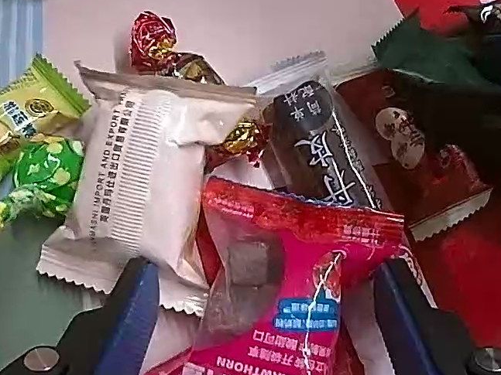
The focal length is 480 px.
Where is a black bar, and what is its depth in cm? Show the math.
Location: (317, 139)
Edge pixels: (283, 176), (353, 142)
Size in the image = √((353 - 283)² + (176 - 142)²) = 78 px
Real size ≈ 2.3 cm
Distance from the camera = focal length × real size / size in the image = 480 × 2.3 / 78 = 14.2 cm
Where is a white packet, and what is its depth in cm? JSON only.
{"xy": [148, 163], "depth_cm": 11.4}
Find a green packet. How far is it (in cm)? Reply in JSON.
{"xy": [408, 51], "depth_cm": 14.9}
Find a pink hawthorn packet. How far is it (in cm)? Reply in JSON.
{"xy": [272, 334], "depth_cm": 9.9}
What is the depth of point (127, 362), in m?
0.087
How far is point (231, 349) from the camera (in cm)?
9.9
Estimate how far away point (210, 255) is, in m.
0.122
